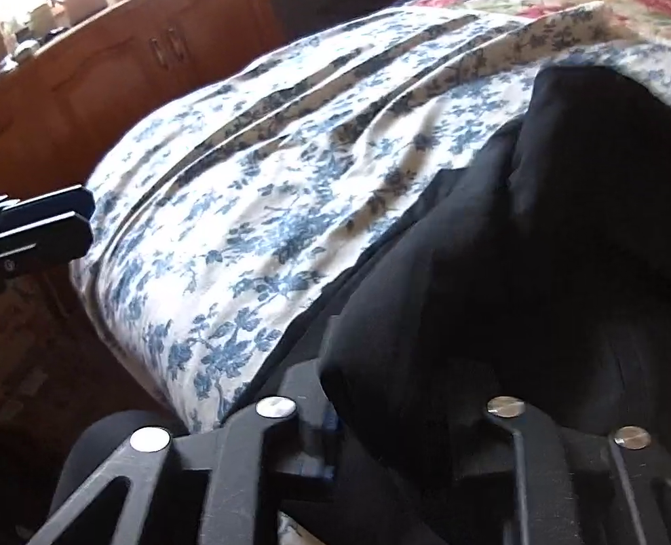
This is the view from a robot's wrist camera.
### Distance of point x=46, y=353 from camera < 100 centimetres?
[A] No
[B] Yes
[B] Yes

### Distance of point x=230, y=31 from camera < 47 centimetres?
[A] Yes
[B] No
[B] No

### Distance of point x=161, y=115 from camera < 30 centimetres?
[A] Yes
[B] No
[B] No

